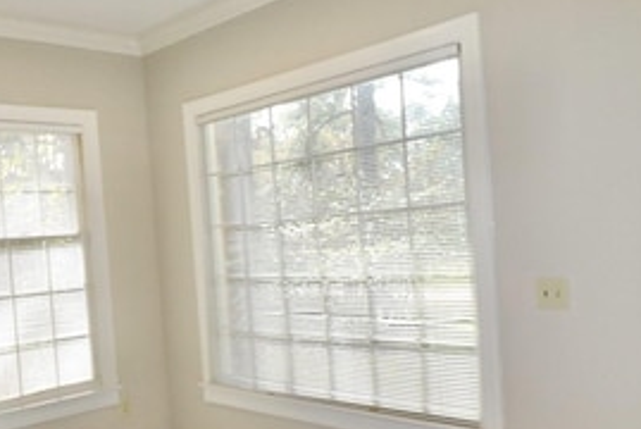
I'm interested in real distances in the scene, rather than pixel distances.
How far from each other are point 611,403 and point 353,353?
124 cm

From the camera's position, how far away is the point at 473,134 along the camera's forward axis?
3022 millimetres

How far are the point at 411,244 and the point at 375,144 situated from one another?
1.65ft

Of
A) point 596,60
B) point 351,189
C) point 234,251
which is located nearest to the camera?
point 596,60

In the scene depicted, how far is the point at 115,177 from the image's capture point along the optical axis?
14.4 feet

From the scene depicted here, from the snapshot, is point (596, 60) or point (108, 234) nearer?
point (596, 60)

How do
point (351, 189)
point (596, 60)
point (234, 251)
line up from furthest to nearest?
1. point (234, 251)
2. point (351, 189)
3. point (596, 60)

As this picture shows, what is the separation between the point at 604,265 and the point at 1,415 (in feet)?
10.1

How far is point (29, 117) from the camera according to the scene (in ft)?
13.0

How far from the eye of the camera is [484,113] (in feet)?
9.79

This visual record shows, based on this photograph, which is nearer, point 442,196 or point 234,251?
point 442,196

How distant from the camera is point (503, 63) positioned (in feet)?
9.67

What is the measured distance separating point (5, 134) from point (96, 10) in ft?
2.82

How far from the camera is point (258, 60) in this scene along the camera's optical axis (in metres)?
3.90

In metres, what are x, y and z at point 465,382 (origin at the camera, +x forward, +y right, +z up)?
(3.10, 0.62, -0.74)

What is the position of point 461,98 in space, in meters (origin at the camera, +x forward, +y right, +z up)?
(3.06, 0.57, 0.47)

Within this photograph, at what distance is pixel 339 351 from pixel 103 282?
1586mm

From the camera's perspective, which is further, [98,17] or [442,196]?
[98,17]

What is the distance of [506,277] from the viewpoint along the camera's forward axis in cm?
295

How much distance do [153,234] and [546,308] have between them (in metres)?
2.61

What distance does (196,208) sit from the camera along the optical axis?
4284 millimetres

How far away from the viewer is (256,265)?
403cm

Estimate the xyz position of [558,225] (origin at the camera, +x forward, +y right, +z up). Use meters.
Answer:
(2.80, 0.89, -0.05)
